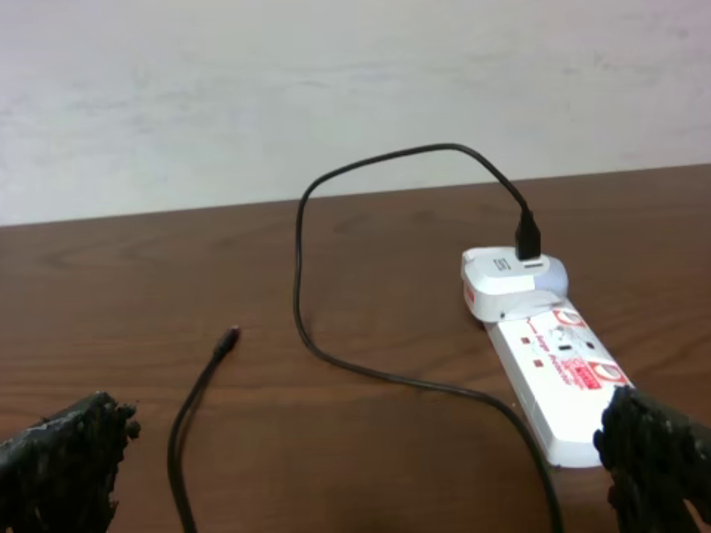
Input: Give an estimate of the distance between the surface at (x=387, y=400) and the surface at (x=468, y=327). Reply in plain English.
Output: The actual distance between the surface at (x=387, y=400) and the surface at (x=468, y=327) is close to 10 cm.
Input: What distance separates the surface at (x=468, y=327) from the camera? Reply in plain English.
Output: The depth of the surface at (x=468, y=327) is 38 cm.
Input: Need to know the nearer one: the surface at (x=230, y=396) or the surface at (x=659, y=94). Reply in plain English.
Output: Of the two, the surface at (x=230, y=396) and the surface at (x=659, y=94), the one nearest the camera is the surface at (x=230, y=396).
